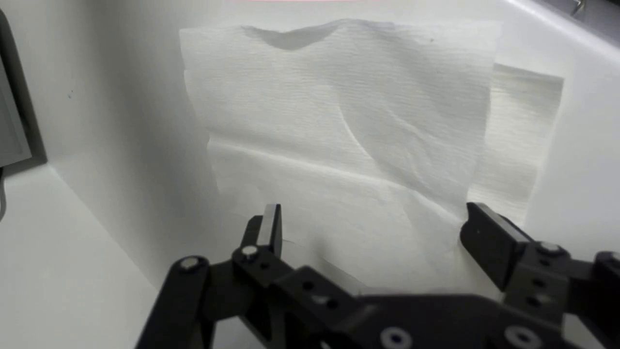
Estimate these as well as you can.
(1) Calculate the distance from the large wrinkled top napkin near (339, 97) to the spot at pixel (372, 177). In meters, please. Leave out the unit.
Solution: 0.050
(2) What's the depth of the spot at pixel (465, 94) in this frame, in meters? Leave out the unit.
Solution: 0.143
